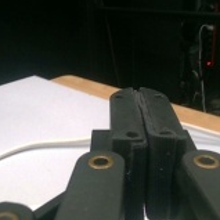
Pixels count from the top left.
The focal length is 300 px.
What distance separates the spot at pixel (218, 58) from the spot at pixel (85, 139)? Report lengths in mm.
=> about 2022 millimeters
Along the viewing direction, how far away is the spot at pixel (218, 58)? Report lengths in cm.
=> about 222.0 centimeters
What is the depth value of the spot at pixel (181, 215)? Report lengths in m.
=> about 0.075 meters
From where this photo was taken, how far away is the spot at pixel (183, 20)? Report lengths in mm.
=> about 1190 millimeters
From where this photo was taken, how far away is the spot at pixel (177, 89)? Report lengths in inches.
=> about 70.5 inches
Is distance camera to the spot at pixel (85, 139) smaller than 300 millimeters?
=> no
